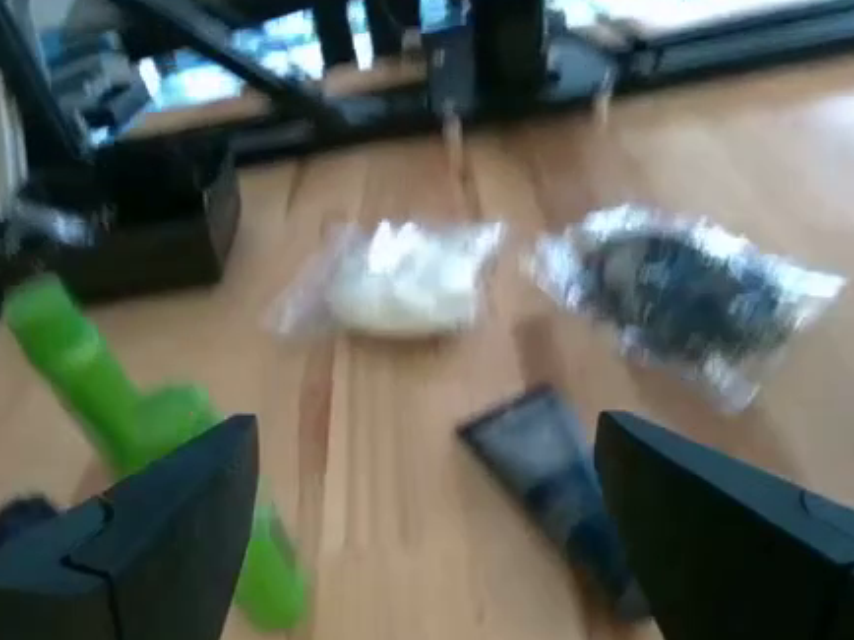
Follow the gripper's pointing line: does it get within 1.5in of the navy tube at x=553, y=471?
no
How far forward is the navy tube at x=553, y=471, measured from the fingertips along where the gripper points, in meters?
0.096m in the pointing direction.
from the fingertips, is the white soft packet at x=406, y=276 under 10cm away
no
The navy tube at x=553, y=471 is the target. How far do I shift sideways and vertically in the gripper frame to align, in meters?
The sideways and vertical offset from the gripper's axis to the navy tube at x=553, y=471 is 0.051m to the right and 0.072m down.
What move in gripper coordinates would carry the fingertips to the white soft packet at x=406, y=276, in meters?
Go 0.003m to the right, 0.032m down and 0.203m forward.
